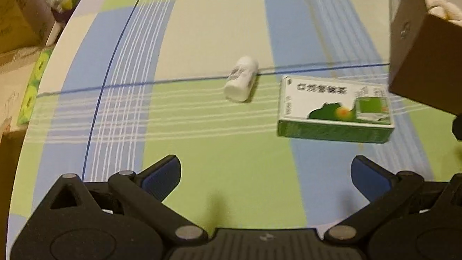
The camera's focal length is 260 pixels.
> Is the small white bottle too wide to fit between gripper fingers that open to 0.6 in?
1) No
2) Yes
2)
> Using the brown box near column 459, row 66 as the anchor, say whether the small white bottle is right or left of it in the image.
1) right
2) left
2)
